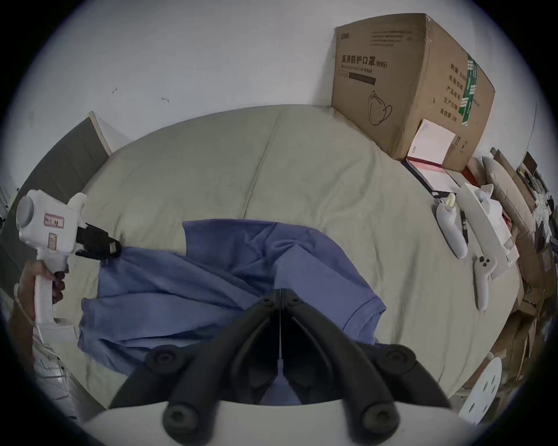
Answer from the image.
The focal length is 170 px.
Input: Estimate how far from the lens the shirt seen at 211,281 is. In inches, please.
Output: 7.2 in
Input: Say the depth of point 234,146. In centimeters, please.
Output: 42.5 cm
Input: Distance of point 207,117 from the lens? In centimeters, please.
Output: 67.0 cm
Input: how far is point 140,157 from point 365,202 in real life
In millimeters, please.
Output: 781 mm
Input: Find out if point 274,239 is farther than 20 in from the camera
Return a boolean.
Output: false
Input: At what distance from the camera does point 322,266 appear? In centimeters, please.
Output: 18.3 cm
